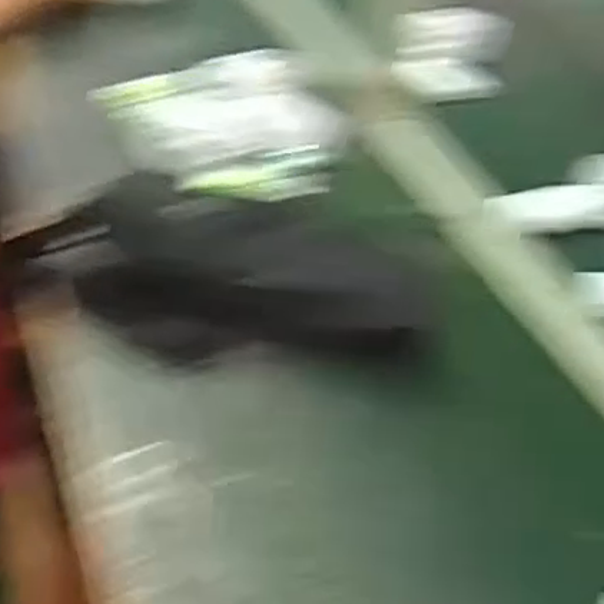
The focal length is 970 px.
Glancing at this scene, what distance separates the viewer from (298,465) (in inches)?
26.82

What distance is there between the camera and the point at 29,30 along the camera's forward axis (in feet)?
3.773

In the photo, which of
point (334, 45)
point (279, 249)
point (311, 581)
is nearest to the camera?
point (311, 581)

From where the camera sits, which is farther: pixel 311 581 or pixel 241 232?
pixel 241 232

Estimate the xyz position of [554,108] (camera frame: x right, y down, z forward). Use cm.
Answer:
(49.6, -38.7, 205.5)

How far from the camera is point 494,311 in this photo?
0.910m

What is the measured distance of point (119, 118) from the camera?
3.257ft

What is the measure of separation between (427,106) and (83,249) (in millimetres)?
575

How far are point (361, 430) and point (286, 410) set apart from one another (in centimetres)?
5.6

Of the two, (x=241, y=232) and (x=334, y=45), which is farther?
(x=334, y=45)

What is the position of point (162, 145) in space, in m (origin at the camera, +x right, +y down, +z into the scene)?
(-0.137, -0.154, 0.950)

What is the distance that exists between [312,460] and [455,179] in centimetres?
49.2

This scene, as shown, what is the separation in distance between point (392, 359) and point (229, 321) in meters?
0.130

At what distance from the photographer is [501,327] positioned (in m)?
0.901

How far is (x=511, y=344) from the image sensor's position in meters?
0.894

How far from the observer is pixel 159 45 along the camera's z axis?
1166mm

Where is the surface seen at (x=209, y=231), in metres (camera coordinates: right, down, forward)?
(-0.073, -0.056, 0.766)

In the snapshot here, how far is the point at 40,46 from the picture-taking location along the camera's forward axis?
113.3cm

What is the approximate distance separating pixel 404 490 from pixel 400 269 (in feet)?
0.499

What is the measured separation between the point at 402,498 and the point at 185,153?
43.6cm

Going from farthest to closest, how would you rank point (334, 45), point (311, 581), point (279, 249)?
point (334, 45), point (279, 249), point (311, 581)

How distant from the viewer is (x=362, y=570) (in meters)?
0.648
